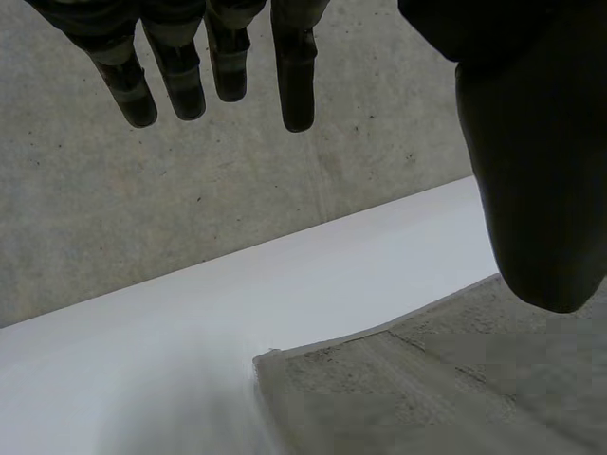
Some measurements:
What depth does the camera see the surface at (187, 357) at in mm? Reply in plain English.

Looking through the camera, the surface at (187, 357) is about 331 mm away.

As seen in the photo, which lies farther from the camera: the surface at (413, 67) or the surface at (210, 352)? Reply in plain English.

Of the surface at (413, 67) and the surface at (210, 352), the more distant from the viewpoint is the surface at (413, 67).

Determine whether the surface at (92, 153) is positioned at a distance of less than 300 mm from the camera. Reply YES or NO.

NO

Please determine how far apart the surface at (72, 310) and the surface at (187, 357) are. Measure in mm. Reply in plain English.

Measured in 3D, the distance from the surface at (72, 310) to the surface at (187, 357) is 287 mm.

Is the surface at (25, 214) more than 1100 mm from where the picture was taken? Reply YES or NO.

NO

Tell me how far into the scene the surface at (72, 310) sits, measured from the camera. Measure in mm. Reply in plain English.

The surface at (72, 310) has a depth from the camera of 516 mm.

